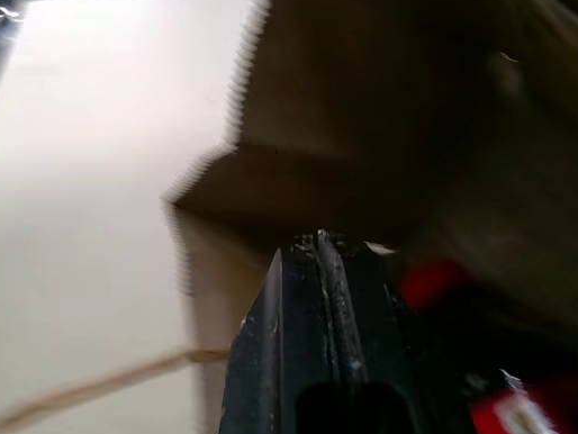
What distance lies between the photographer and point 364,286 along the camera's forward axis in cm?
7.1

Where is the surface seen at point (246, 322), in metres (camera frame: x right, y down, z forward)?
(-0.007, 0.017, 0.070)

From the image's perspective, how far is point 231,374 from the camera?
0.063 meters

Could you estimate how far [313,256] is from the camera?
3.16 inches

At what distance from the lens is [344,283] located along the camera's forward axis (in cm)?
7.1

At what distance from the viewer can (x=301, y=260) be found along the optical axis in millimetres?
78

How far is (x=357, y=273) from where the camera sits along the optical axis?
7.4 centimetres

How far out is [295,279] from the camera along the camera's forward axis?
0.239 feet

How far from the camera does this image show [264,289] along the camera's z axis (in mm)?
75

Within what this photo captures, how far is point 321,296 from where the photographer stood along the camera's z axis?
0.070 metres
